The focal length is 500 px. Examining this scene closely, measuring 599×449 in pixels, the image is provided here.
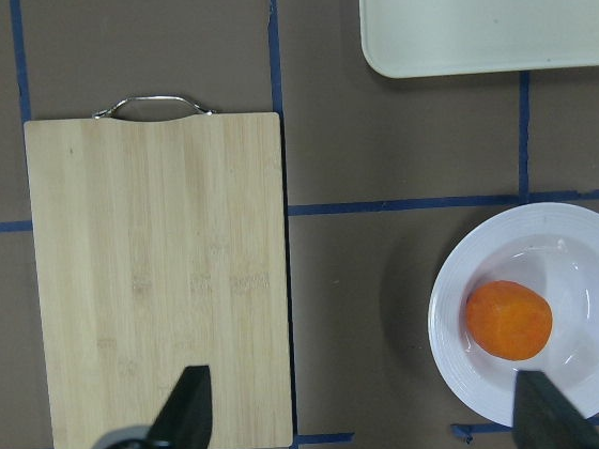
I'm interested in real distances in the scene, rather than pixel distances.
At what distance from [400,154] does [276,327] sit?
0.213m

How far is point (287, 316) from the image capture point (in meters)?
0.501

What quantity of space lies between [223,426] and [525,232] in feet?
1.170

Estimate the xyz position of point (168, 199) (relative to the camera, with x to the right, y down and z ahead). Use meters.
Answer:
(-0.128, -0.025, 0.485)

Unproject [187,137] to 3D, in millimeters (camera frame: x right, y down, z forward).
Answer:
(-108, -84, 480)

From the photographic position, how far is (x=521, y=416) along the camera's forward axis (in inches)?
5.57

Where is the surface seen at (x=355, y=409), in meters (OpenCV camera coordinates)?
(0.059, 0.195, 0.521)

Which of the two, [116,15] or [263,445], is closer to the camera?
[116,15]

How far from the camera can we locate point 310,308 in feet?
1.668

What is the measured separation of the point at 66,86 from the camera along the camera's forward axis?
0.483 meters

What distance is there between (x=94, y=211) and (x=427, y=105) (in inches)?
13.44

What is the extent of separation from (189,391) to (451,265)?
37.8 centimetres

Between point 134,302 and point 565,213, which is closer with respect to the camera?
point 565,213

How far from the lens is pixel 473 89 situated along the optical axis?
1.584ft

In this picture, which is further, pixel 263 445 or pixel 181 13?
pixel 263 445

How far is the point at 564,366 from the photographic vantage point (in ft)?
1.649

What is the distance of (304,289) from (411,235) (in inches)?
4.78

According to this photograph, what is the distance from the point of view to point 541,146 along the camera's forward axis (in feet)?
1.607

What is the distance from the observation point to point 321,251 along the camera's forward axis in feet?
1.647

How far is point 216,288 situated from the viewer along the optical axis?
495 millimetres

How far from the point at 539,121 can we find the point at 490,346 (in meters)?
0.226
